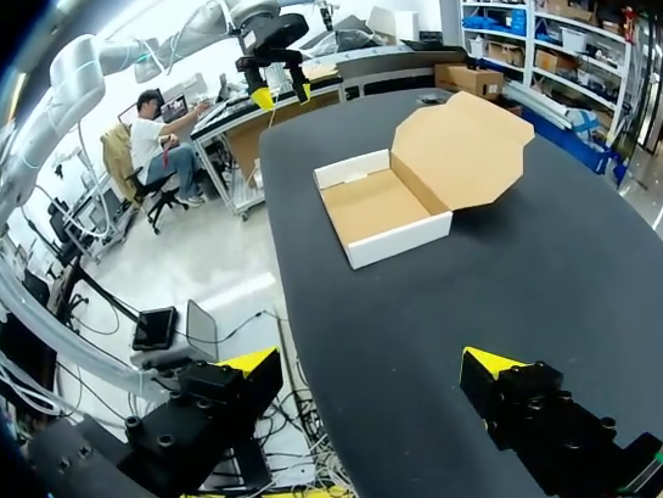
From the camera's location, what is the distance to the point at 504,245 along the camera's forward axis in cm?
29.3

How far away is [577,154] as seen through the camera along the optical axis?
133.4 centimetres

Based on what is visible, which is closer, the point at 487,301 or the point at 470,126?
the point at 487,301

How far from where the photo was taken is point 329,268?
1.119ft

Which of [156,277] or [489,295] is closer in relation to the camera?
[489,295]

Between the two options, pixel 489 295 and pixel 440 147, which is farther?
pixel 440 147

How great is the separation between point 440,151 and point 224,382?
39.6 centimetres

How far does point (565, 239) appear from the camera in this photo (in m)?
0.268

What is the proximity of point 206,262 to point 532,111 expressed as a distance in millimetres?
3081

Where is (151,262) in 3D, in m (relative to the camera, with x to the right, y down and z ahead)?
(-1.562, 0.102, 1.804)

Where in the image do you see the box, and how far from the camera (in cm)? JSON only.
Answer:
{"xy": [381, 210], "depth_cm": 39.0}

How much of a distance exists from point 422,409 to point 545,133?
2.649 m

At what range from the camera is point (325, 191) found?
452 mm

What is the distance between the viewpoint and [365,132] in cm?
60.2

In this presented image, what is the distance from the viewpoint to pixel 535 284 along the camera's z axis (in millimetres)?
243

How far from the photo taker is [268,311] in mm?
1141

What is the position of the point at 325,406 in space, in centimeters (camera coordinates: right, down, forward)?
(-1.1, 15.9, 22.7)

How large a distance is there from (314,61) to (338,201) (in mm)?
2599
